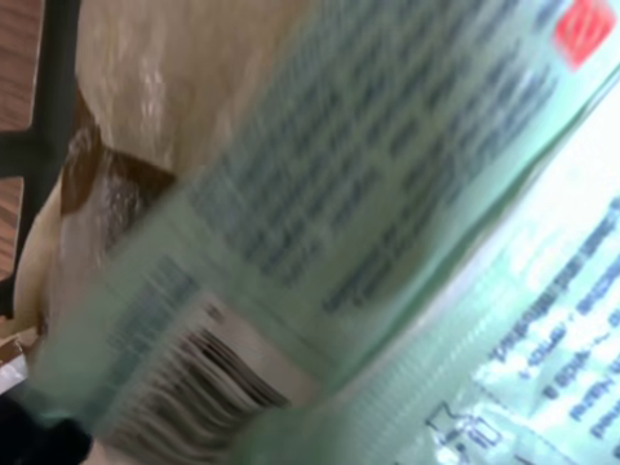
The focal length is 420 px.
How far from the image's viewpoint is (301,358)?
67 millimetres

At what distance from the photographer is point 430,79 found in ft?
0.209

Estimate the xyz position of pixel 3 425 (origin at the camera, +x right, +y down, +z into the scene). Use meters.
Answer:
(-0.047, 0.030, 0.060)

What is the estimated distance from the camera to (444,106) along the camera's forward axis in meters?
0.064

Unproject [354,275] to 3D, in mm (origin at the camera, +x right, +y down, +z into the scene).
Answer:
(7, 7, 66)

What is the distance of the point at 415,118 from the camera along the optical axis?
0.064 metres

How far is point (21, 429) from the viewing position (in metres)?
0.062

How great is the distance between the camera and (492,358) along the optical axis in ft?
0.220

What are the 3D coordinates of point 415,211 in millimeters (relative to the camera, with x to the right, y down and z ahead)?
(16, -3, 65)

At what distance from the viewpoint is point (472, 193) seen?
0.065m

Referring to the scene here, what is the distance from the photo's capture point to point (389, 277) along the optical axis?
6.6 cm

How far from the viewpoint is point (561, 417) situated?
2.58 inches
